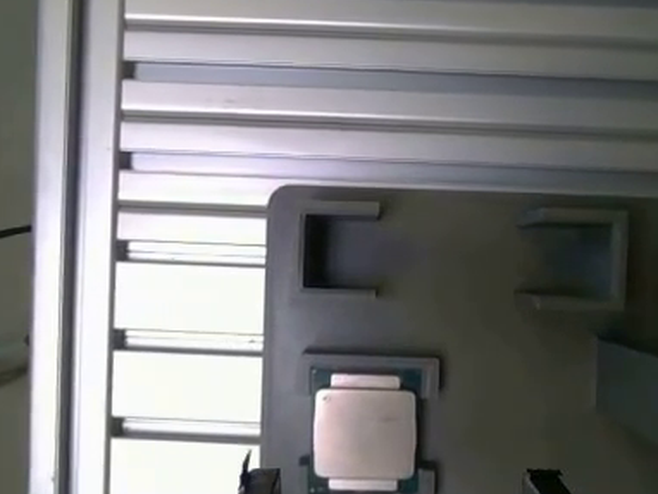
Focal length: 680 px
**Question:** How far is it from point (192, 80) over to the cpu at (366, 432)?
(A) 17 centimetres
(B) 34 centimetres
**Answer:** A

**Question:** What is the distance between point (502, 412) and point (112, 386), measured point to point?
(A) 5 centimetres
(B) 17 centimetres
(C) 11 centimetres
(D) 7 centimetres
**Answer:** B

**Question:** Camera distance of the cpu at (366, 432)?
(A) 52 centimetres
(B) 97 centimetres
(C) 28 centimetres
(D) 183 centimetres
**Answer:** C

**Question:** What distance is point (639, 31) from the camera at?
(A) 30 centimetres
(B) 53 centimetres
(C) 17 centimetres
**Answer:** A

**Question:** What's the distance from my viewpoint to point (112, 386)?
(A) 14 centimetres
(B) 31 centimetres
**Answer:** B

**Question:** Along the viewing direction, how far away is point (192, 80)?
(A) 18 centimetres
(B) 31 centimetres
**Answer:** B

**Question:** Depth estimate for point (629, 105), please.
(A) 15 centimetres
(B) 21 centimetres
(C) 30 centimetres
**Answer:** C

**Question:** What's the camera's distance to point (502, 412)?
(A) 29 centimetres
(B) 54 centimetres
(C) 15 centimetres
(D) 8 centimetres
**Answer:** A

